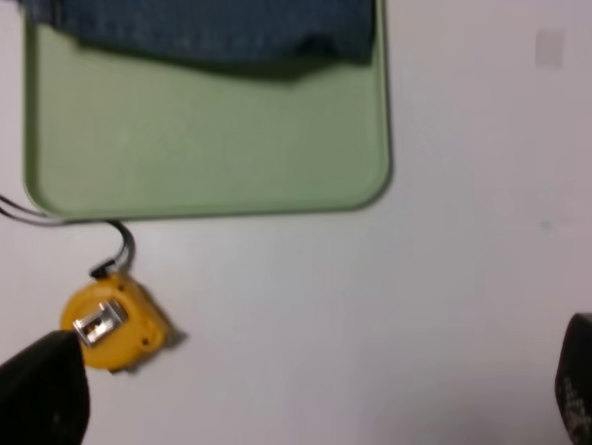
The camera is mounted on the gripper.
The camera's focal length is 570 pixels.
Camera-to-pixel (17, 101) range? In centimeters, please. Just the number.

43.5

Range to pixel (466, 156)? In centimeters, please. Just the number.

41.9

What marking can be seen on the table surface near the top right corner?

A faint greyish rectangular patch

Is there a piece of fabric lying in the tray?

Yes, there is a piece of fabric in the tray.

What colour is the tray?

The tray is light green.

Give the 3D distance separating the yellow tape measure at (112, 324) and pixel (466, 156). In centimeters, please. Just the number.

27.7

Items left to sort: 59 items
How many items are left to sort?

59 items

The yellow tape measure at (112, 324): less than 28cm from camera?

Nope.

